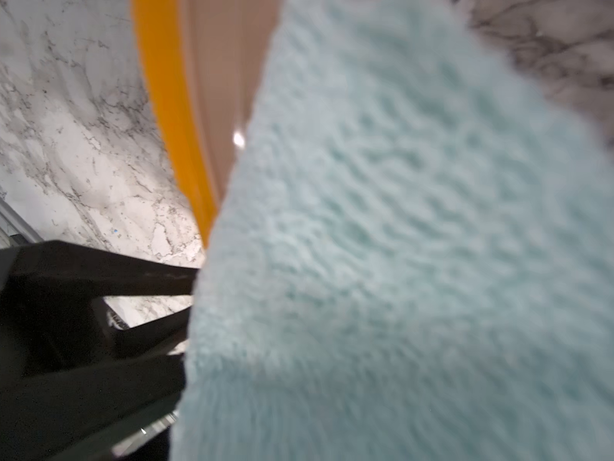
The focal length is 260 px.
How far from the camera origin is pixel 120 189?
0.636 ft

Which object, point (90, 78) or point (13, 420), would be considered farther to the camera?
point (90, 78)

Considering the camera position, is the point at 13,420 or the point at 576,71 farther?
the point at 576,71

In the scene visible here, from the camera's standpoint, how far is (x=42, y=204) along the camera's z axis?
0.838 ft

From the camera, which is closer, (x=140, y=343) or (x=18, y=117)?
(x=140, y=343)

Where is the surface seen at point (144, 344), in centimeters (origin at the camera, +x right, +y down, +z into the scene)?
(-7.1, 4.6, 10.9)

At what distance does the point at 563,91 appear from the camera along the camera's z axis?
8.6cm

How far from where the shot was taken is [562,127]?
8.7 cm

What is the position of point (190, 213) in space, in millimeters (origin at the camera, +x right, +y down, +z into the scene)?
(-77, -10, 168)

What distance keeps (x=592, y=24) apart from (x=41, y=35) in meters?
0.319

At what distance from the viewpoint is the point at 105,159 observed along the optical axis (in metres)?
0.192

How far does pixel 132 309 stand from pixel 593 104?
31.4 centimetres

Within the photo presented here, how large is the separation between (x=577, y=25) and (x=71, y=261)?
0.566 ft

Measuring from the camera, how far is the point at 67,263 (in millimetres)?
80

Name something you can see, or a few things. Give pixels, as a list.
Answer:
- cloth (405,239)

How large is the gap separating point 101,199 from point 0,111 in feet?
0.532

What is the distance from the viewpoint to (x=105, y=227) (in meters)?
0.216

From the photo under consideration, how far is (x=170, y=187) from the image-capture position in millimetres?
169
